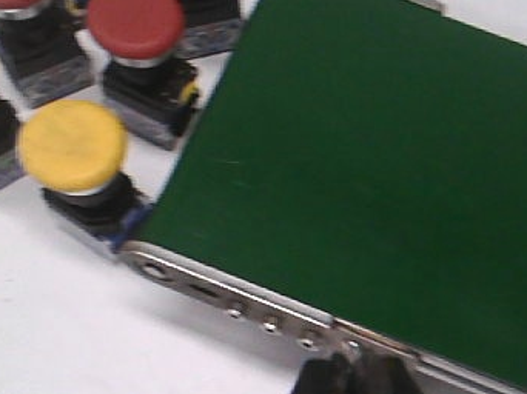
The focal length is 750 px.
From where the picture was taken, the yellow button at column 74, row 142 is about 27.8 cm away.
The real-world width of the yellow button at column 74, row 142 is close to 3.8 cm.
